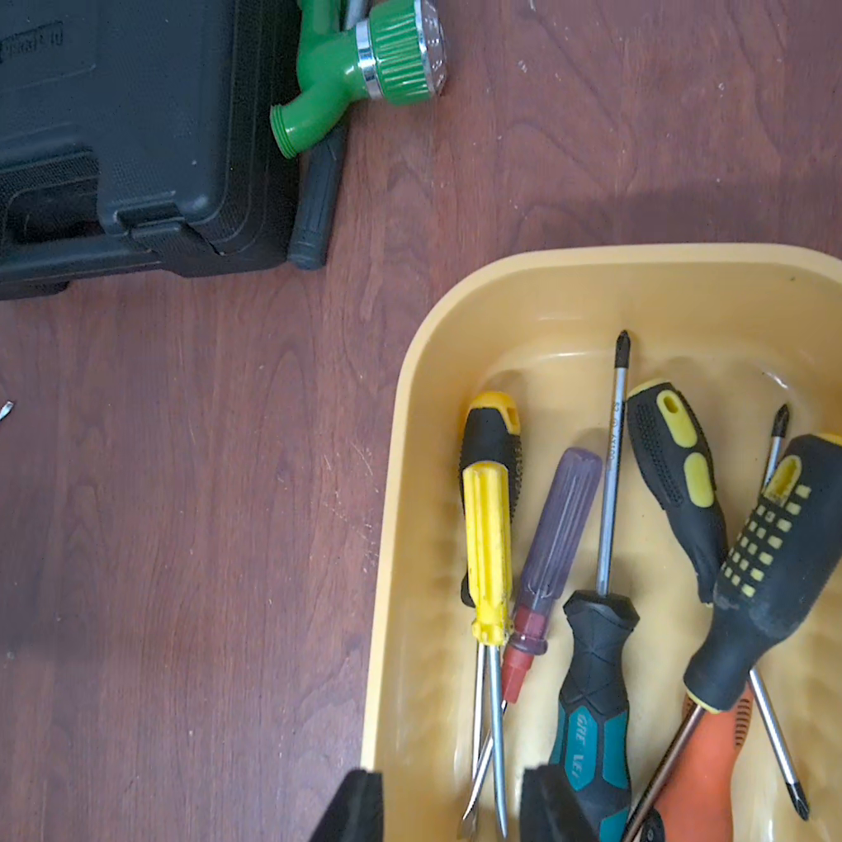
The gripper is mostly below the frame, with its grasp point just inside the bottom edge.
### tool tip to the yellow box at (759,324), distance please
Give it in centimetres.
around 19 centimetres

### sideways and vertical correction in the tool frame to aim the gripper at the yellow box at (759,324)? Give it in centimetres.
right by 11 centimetres; up by 5 centimetres

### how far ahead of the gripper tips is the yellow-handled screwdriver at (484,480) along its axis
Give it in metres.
around 0.13 metres

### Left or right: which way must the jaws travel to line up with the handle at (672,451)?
right

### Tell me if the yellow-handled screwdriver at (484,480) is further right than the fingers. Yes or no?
yes

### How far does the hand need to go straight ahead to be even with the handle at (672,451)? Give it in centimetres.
around 13 centimetres

